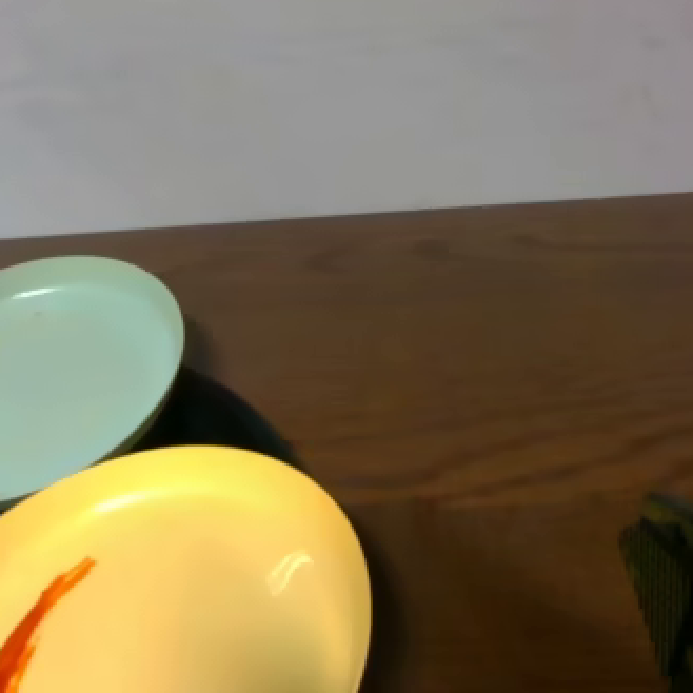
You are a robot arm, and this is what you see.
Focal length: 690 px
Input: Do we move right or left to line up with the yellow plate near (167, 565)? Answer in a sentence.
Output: Measured against the claw, the yellow plate near (167, 565) lies left.
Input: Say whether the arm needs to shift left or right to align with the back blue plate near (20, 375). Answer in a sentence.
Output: The back blue plate near (20, 375) lies to the gripper's left.
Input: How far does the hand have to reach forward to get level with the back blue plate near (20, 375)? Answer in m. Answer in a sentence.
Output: The approach depth from the fingertips to the back blue plate near (20, 375) is about 0.268 meters.
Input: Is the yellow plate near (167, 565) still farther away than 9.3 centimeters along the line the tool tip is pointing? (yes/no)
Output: Yes.
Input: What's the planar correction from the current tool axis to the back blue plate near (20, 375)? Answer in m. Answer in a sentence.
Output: To line the gripper up with the back blue plate near (20, 375) in its own frame, it should move 0.147 meters to the left and 0.125 meters down.
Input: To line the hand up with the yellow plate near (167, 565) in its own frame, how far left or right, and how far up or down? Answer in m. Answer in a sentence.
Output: In the end effector's frame, pointing the fingers straight at the yellow plate near (167, 565) calls for a shift of 0.044 meters to the left and 0.138 meters down.
